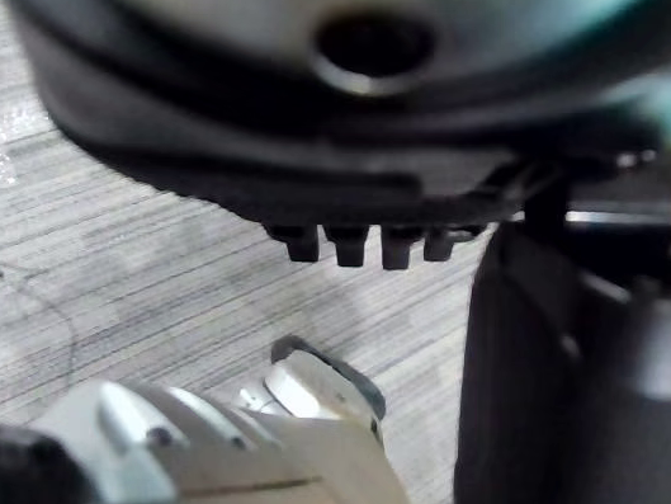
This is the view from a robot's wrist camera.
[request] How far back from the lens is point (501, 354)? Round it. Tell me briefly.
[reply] The camera sees point (501, 354) at a depth of 6 centimetres.
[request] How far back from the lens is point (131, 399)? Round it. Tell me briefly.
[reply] The camera sees point (131, 399) at a depth of 10 centimetres.
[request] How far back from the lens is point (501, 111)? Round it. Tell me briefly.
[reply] The camera sees point (501, 111) at a depth of 5 centimetres.
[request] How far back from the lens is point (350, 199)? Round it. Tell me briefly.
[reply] The camera sees point (350, 199) at a depth of 7 centimetres.
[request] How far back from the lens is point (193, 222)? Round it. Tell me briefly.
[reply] The camera sees point (193, 222) at a depth of 59 centimetres.
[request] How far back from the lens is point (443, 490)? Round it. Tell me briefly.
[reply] The camera sees point (443, 490) at a depth of 61 centimetres.
